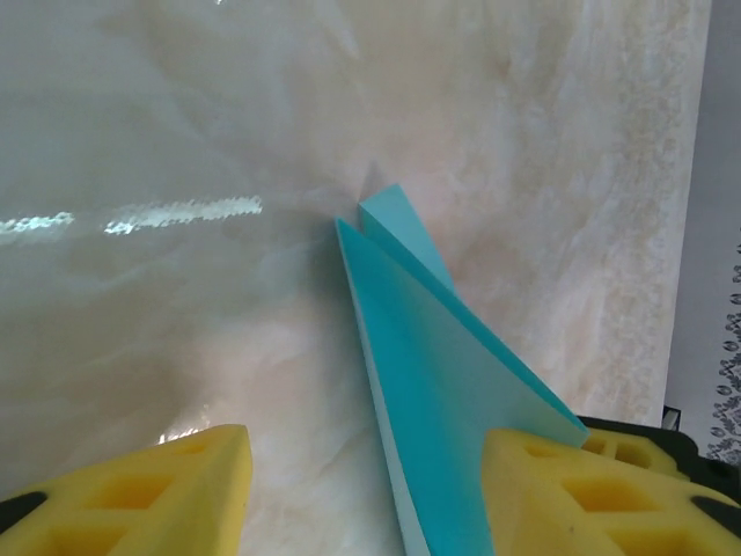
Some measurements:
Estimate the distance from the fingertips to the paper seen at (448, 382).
23 millimeters.
